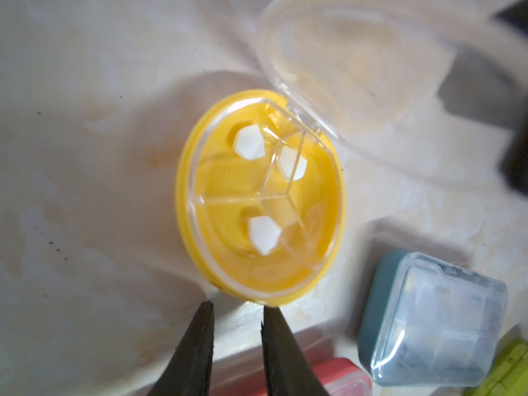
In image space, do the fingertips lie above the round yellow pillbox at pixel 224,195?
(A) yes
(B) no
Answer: B
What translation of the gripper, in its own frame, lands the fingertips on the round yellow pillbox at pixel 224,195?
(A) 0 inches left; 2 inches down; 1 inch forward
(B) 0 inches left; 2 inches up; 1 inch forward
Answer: B
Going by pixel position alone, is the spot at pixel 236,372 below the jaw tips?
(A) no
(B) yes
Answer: B
